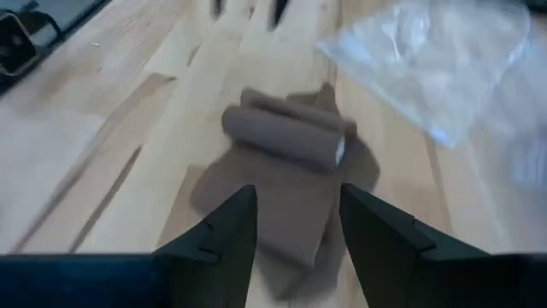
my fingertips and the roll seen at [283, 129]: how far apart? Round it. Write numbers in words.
Eleven centimetres
